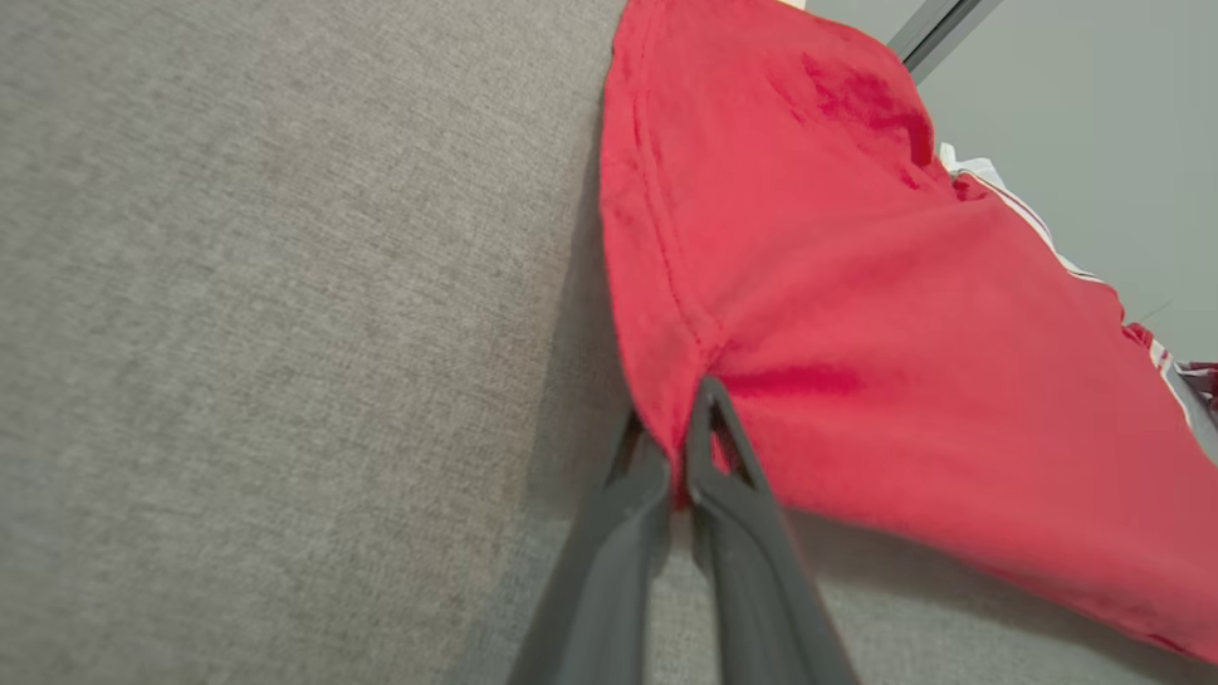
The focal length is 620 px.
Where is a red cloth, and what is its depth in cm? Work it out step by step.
Location: (957, 405)
Endpoints: (611, 70), (1140, 639)
Span in the image = sqrt((1140 - 611)^2 + (639 - 70)^2) = 777 px
True span: about 26.9 cm
Distance from the camera = focal length * true span / span in the image = 620 * 26.9 / 777 = 21.5 cm
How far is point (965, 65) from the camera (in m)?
0.70
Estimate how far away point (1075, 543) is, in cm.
18.7
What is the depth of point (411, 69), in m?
0.17
